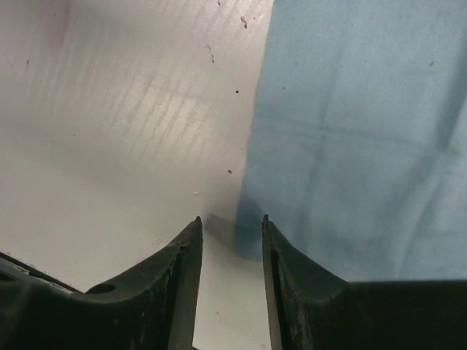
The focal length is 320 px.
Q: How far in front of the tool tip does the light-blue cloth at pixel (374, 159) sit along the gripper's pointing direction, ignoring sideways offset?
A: About 1.8 cm along the axis.
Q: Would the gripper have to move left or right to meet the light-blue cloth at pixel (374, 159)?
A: Right.
